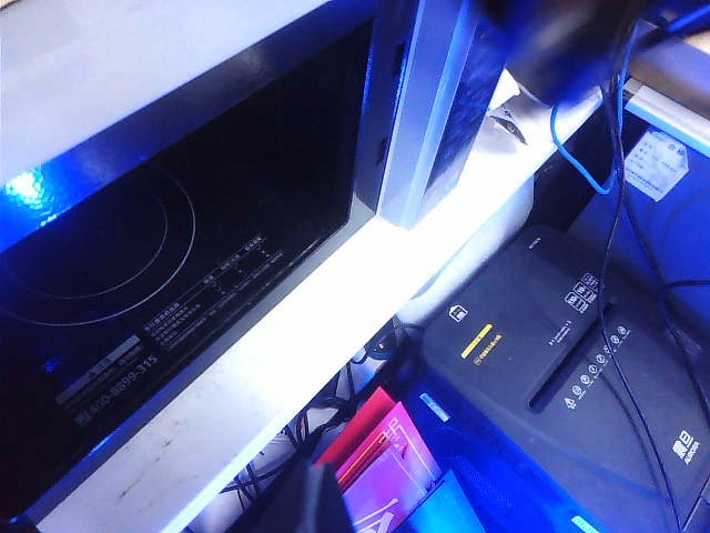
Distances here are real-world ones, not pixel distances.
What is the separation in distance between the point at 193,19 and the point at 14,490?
0.940 ft

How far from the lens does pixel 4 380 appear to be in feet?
1.08

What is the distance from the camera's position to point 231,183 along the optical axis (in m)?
0.42

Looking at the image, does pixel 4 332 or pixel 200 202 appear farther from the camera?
pixel 200 202

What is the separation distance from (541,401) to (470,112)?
43.9 cm

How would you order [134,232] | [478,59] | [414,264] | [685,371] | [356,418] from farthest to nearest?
[685,371], [356,418], [414,264], [134,232], [478,59]

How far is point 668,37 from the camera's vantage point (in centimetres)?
58.4

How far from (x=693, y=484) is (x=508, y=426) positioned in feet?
0.81

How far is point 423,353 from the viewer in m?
0.69

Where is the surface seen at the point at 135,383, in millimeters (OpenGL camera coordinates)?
(-153, -77, -338)

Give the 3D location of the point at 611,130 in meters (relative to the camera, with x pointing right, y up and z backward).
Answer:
(0.312, 0.173, -0.639)

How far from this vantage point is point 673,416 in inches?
26.87

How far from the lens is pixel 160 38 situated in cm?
19.2

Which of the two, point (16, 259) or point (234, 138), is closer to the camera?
point (16, 259)

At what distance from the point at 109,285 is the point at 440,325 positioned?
0.45 metres

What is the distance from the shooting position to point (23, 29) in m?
0.18

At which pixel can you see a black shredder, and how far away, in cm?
(555, 356), 69.9 cm

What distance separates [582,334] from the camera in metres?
0.72
